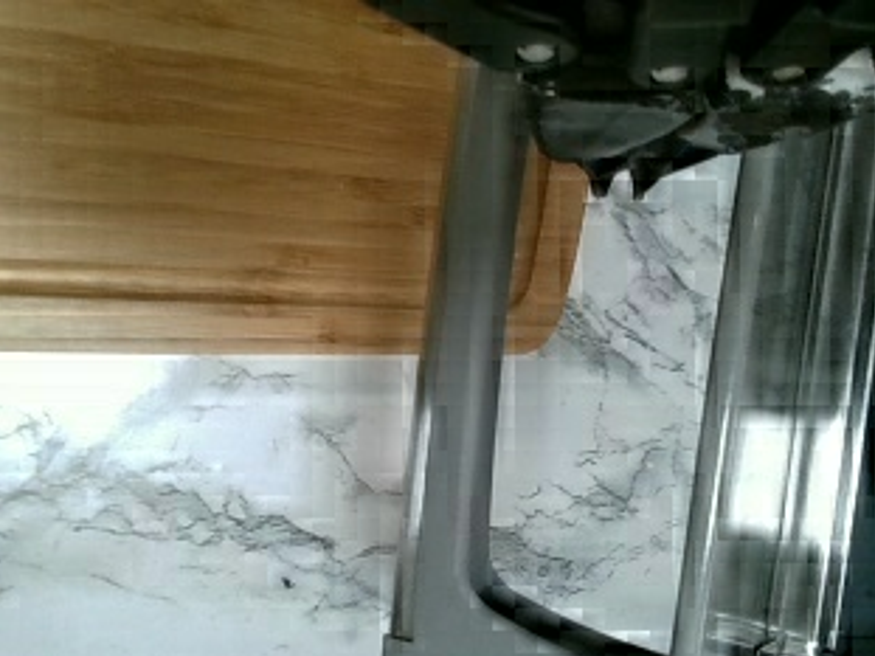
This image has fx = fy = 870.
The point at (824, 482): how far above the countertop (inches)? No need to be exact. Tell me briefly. The point at (824, 482) is 2 in above the countertop.
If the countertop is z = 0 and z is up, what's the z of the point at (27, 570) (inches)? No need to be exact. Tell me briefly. The point at (27, 570) is 0 in above the countertop.
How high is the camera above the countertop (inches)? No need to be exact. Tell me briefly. The lens's height over the countertop is 11 in.
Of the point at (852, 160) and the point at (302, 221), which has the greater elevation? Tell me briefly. Of the point at (852, 160) and the point at (302, 221), the point at (852, 160) is higher.
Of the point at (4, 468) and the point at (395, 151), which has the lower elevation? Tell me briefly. Of the point at (4, 468) and the point at (395, 151), the point at (4, 468) is lower.
